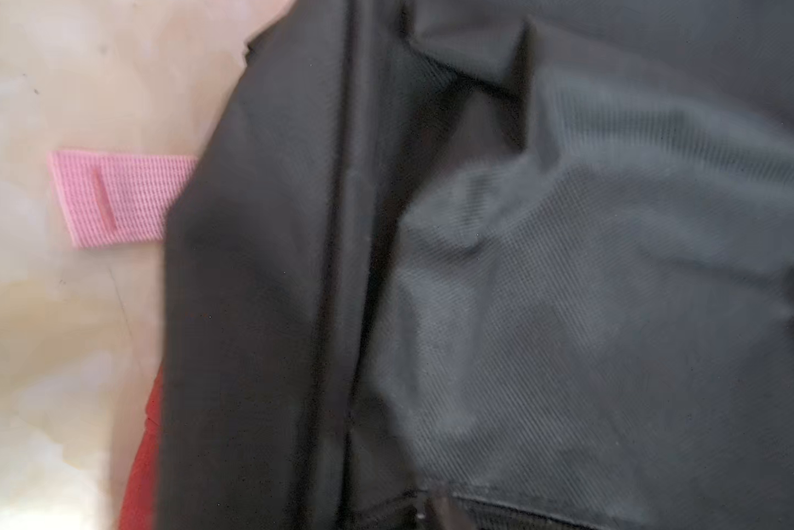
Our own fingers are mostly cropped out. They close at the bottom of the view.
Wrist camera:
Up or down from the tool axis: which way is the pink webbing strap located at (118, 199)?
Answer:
Up
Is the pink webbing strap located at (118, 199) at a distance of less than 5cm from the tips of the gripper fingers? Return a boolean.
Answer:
False
